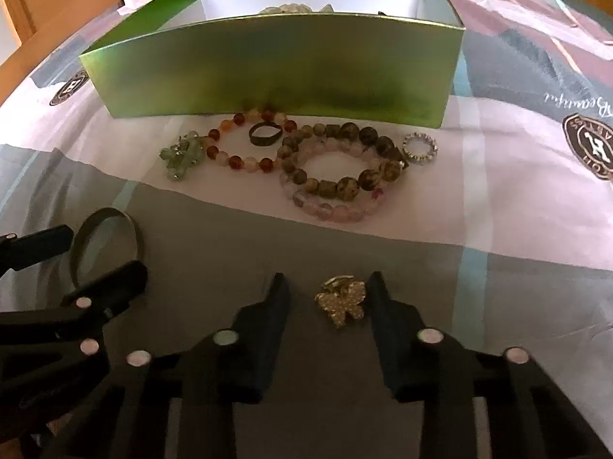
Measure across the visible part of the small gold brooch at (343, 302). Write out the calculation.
Real size ~ 2.0 cm
Endpoints: (333, 276), (351, 320)
Size in pixels = sqrt((351 - 333)**2 + (320 - 276)**2) = 48 px
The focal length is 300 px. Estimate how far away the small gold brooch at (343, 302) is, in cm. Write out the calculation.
Depth = focal length * real size / size in pixels = 300 * 2.0 / 48 = 12.5 cm
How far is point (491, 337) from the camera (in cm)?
10.7
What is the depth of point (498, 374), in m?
0.06
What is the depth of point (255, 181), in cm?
15.8
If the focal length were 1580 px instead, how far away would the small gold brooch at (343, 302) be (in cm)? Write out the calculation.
Depth = focal length * real size / size in pixels = 1580 * 2.0 / 48 = 65.8 cm
